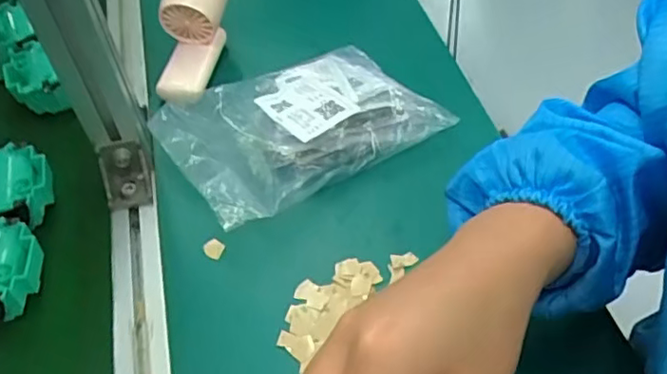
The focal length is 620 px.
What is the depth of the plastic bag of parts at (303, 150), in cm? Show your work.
Endpoints: (218, 222), (446, 109)
Actual size ≈ 21.4 cm
Size in pixels = √((446 − 218)² + (222 − 109)²) = 254 px
Distance = focal length × actual size / size in pixels = 620 × 21.4 / 254 = 52.2 cm
